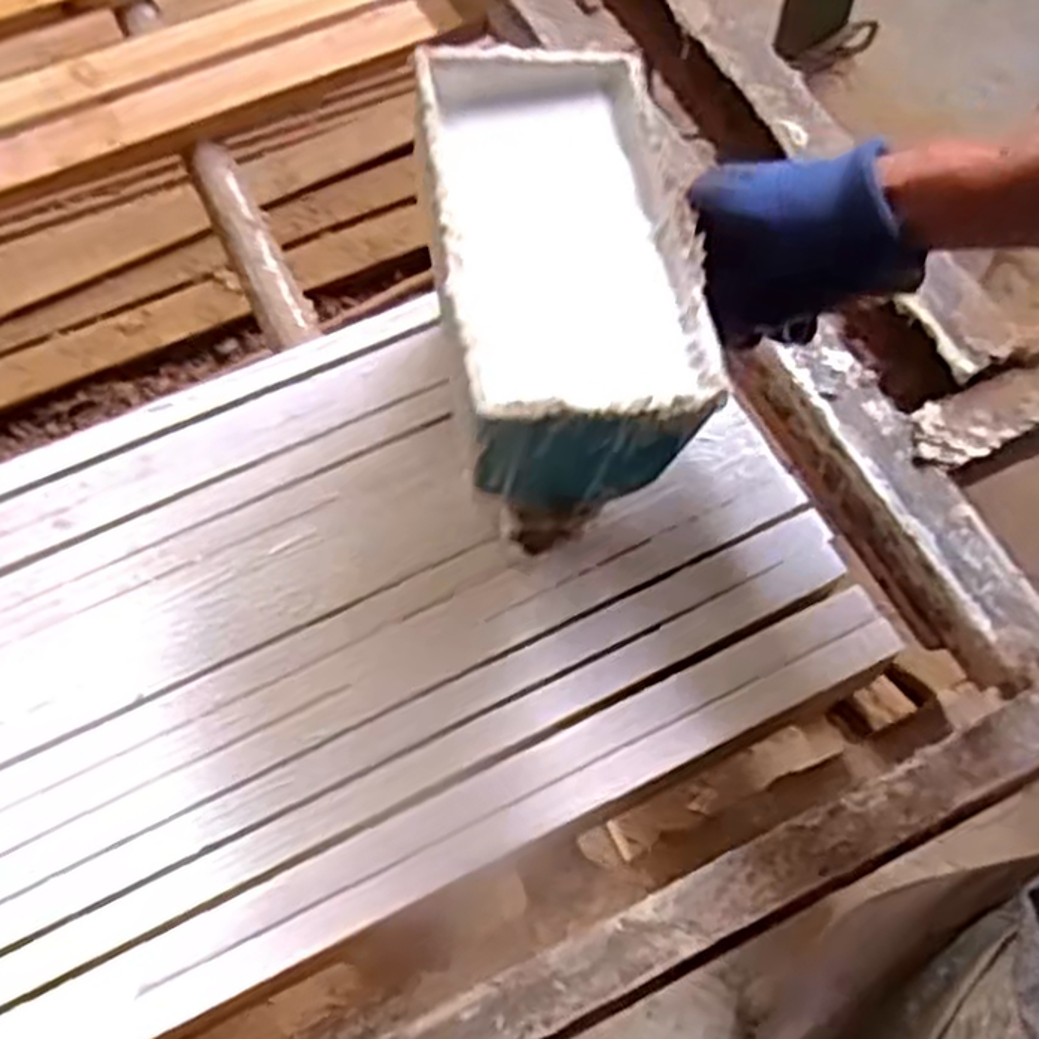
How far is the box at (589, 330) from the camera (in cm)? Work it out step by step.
Endpoints: (444, 45), (541, 551)
True size ≈ 22.3 cm
Size in pixels = √((541 - 444)² + (551 - 45)²) = 515 px
Focal length ≈ 1070 px
Distance from the camera = focal length · true size / size in pixels = 1070 · 22.3 / 515 = 46.3 cm
